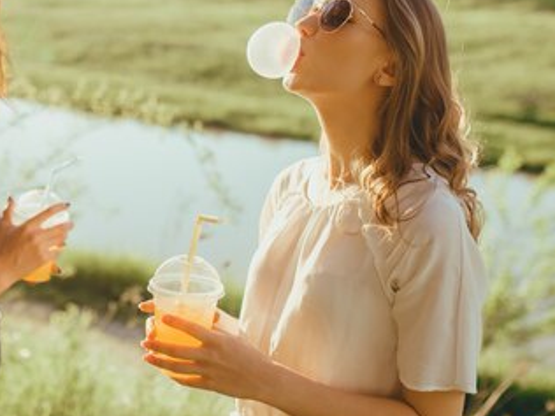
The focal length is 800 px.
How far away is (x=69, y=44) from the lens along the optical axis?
31585 millimetres

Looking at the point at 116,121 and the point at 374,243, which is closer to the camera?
the point at 374,243

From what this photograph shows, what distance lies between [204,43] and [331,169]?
29.6 m

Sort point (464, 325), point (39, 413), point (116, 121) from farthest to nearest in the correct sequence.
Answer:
point (116, 121) > point (39, 413) > point (464, 325)

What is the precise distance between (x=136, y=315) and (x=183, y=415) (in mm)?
3556

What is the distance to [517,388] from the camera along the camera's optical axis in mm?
7460

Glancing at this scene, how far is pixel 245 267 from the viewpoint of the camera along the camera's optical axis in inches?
421

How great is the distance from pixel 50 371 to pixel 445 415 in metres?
2.62

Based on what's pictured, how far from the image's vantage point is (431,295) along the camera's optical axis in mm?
1519

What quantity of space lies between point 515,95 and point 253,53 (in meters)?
24.1

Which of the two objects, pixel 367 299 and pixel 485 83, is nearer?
pixel 367 299

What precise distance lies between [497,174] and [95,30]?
2790 cm

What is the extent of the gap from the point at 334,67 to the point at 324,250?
1.28ft

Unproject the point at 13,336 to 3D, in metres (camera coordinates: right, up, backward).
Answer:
(-1.56, -0.76, -4.66)

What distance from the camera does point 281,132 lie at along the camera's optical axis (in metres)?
19.9

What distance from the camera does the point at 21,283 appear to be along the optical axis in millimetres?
8934

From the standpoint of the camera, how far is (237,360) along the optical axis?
1.57 meters

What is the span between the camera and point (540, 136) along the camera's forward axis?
21365 millimetres

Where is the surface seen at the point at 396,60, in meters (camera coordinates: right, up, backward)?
(0.25, 0.31, -1.71)

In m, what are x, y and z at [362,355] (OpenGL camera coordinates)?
(0.16, -0.29, -1.64)

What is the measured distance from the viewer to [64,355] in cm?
388

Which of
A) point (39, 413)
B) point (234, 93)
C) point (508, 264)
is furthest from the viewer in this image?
point (234, 93)
